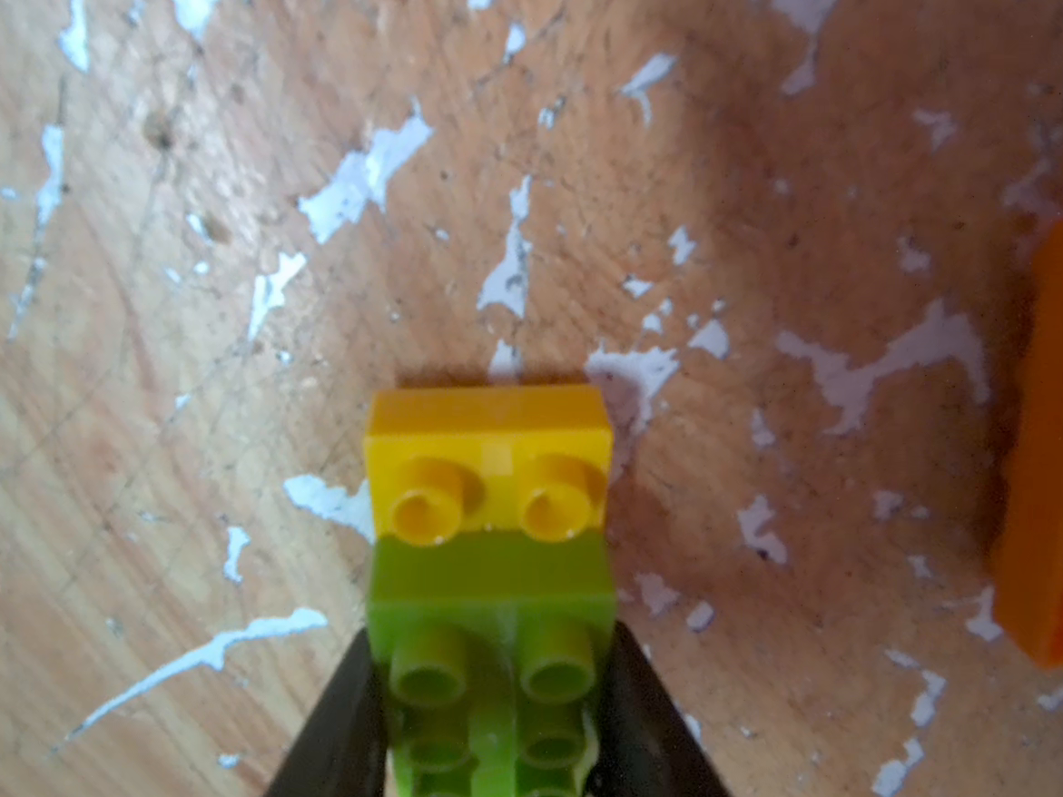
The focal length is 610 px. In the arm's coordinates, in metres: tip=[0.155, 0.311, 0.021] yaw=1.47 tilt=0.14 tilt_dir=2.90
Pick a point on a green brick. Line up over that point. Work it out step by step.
Green brick: at (488, 612)
Spot straight below the gripper: (496, 656)
Error right in the image ≈ -0.002 m
Error up in the image ≈ 0.020 m
Image right, in the arm's axes = (cos(yaw), sin(yaw)) = (cos(1.47), sin(1.47)) = (0.101, 0.995)
Image up, in the arm's axes = (-sin(yaw), cos(yaw)) = (-0.995, 0.101)
Move = error right * image right + error up * image up = -0.002 * (0.101, 0.995) + 0.020 * (-0.995, 0.101) = (-0.020, 0.000) m
Goal = tip + move = (0.155, 0.311) + (-0.020, 0.000) = (0.135, 0.311) m
Length of the move = sqrt((-0.020)^2 + 0.000^2) = 0.02000 m
Lined up to begin with (within 0.02 m)? 0.02000 >= 0.02, so no
